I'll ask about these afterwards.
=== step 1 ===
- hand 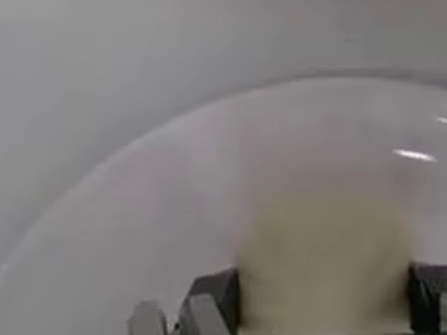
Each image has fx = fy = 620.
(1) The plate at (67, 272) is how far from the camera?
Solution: ~9.4 in
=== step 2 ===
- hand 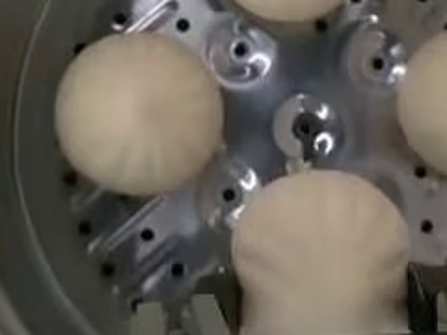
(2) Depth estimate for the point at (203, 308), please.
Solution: ~7.4 in
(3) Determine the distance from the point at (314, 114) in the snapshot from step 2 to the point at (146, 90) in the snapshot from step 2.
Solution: ~3.6 in
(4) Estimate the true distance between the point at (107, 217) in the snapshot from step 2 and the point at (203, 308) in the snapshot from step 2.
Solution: ~5.3 in
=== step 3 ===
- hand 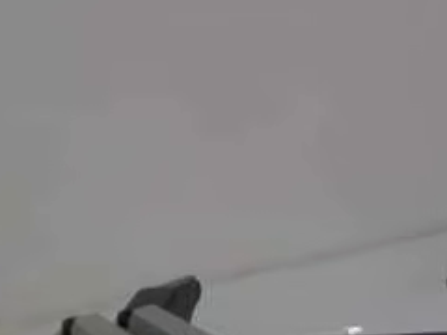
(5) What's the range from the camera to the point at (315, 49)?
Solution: ~22.8 in
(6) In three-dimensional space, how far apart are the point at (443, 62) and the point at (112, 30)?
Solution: ~12.7 in
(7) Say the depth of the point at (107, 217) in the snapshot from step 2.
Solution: ~12.2 in
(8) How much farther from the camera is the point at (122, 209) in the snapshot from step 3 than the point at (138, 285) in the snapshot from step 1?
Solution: 16.1 in
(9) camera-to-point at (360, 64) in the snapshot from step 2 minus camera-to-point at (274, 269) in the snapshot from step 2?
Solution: ~3.0 in
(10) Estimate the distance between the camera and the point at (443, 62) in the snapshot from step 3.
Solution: ~22.4 in
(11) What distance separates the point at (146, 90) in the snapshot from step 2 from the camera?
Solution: ~10.0 in
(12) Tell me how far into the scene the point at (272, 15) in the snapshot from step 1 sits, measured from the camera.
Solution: ~10.0 in
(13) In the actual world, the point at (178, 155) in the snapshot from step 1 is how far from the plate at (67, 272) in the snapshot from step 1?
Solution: ~2.3 in
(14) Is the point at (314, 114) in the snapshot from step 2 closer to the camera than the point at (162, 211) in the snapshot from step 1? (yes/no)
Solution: no
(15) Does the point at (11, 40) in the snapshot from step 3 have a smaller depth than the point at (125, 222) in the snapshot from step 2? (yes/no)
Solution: no
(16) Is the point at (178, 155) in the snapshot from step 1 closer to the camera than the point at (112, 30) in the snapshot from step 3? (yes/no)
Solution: yes
